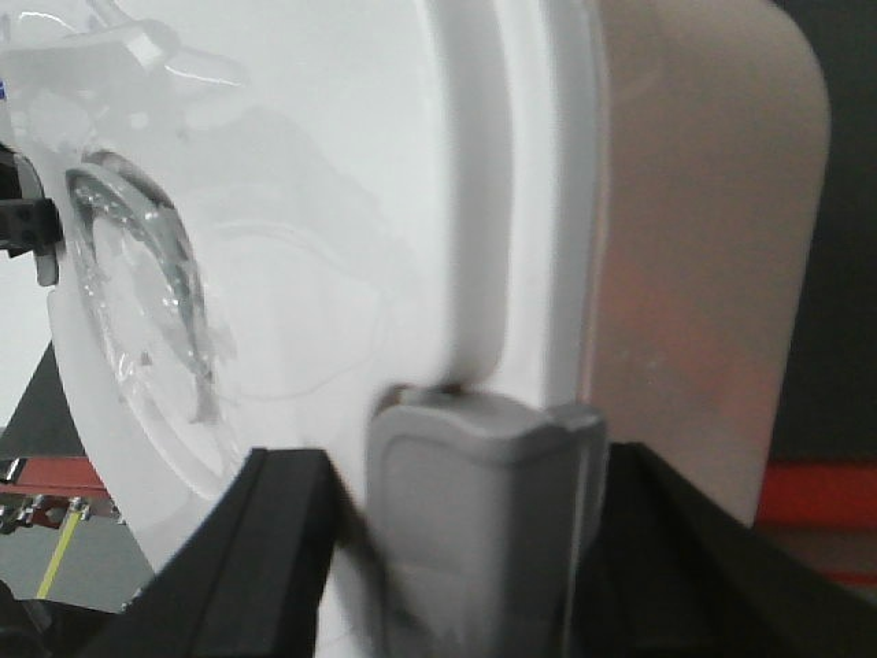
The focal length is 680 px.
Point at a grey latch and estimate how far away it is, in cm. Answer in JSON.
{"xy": [480, 521], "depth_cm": 8.0}
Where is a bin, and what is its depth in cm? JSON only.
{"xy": [344, 206], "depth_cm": 10.0}
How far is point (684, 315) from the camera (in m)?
0.115
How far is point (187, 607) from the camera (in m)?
0.072
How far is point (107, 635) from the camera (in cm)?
6.8
